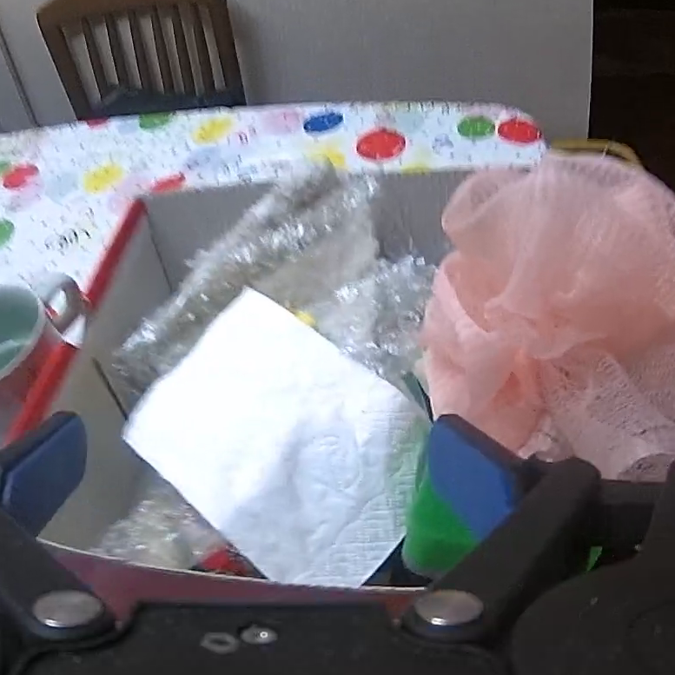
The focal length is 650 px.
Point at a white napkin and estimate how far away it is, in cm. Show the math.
Location: (281, 438)
Endpoints: (217, 528), (366, 368)
Size in pixels = sqrt((366 - 217)^2 + (528 - 368)^2) = 219 px
Actual size: about 8.0 cm
Distance = focal length * actual size / size in pixels = 650 * 8.0 / 219 = 23.7 cm
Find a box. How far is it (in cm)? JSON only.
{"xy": [166, 230], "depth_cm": 35.8}
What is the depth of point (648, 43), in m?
2.094
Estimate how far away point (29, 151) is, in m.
0.667
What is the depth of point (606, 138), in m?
1.683
